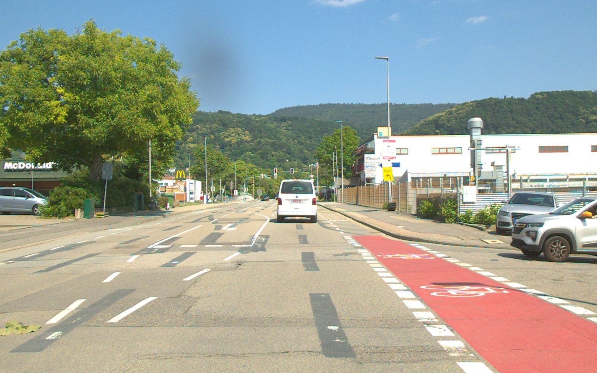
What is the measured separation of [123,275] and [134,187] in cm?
3592

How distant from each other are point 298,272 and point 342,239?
769 centimetres

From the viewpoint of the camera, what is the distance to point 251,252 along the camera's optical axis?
48.3 ft

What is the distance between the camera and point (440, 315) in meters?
7.05

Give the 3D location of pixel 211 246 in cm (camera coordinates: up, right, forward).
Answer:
(-161, -245, 1672)

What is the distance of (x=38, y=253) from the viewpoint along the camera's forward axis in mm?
16879

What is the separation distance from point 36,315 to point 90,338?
1683 millimetres

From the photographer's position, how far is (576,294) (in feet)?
27.4

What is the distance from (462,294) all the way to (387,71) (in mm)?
29885

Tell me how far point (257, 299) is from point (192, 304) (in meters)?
0.89

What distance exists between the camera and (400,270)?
36.5ft

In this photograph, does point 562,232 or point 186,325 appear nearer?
point 186,325

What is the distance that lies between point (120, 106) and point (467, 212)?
68.0ft

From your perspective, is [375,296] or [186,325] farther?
[375,296]

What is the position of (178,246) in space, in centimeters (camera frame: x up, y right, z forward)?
(-164, -342, 1702)

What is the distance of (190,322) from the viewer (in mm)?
6890

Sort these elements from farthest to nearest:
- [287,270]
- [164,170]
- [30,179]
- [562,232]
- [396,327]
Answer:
[30,179], [164,170], [562,232], [287,270], [396,327]

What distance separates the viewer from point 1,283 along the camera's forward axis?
427 inches

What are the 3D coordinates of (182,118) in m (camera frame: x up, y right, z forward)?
(4.32, -7.66, 39.49)

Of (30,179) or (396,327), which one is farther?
(30,179)

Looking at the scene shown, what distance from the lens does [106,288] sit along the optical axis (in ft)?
31.2

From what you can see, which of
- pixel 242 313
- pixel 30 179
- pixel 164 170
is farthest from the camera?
pixel 30 179

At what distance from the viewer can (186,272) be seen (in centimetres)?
1112
